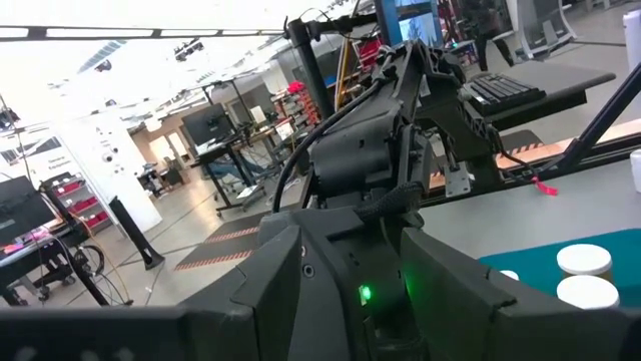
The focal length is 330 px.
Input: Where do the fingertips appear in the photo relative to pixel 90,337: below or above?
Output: above
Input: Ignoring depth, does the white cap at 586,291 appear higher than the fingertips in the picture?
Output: no
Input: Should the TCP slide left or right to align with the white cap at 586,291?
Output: right
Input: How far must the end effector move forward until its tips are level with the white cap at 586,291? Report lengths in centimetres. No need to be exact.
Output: 15 cm
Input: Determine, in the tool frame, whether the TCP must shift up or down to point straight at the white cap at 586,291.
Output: down
